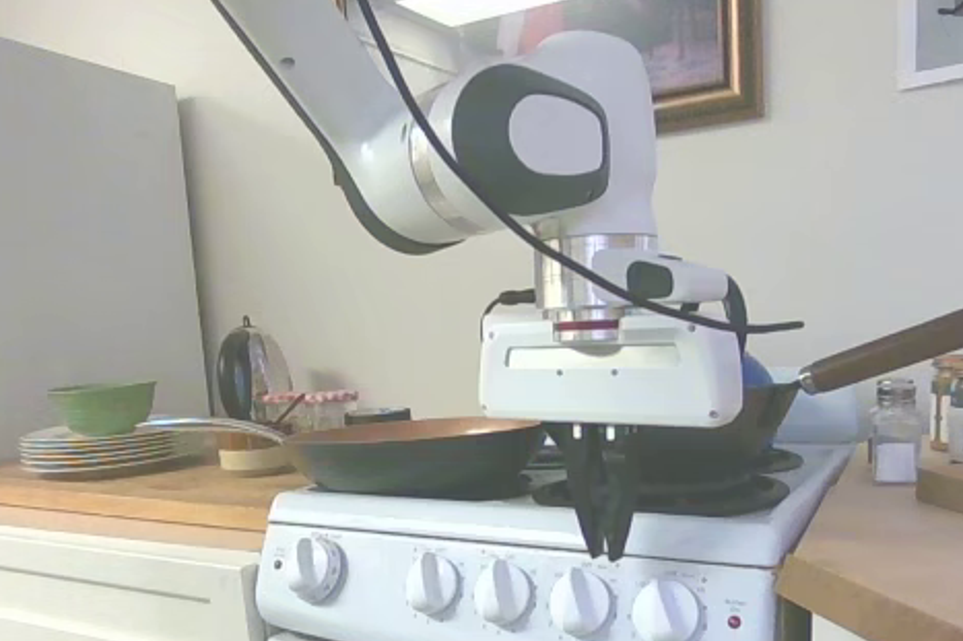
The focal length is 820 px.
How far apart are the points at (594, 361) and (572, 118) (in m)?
0.16
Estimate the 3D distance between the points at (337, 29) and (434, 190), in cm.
12.8
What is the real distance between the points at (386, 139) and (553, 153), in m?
0.12
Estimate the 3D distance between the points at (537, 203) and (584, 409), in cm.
15.2
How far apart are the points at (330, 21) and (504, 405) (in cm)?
27.6
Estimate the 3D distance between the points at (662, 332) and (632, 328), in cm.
2.1
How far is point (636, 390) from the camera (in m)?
0.54
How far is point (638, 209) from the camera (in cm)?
53.1
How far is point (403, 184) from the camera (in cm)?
50.3
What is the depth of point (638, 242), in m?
0.53
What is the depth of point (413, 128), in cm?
48.4
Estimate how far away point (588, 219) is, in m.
0.52
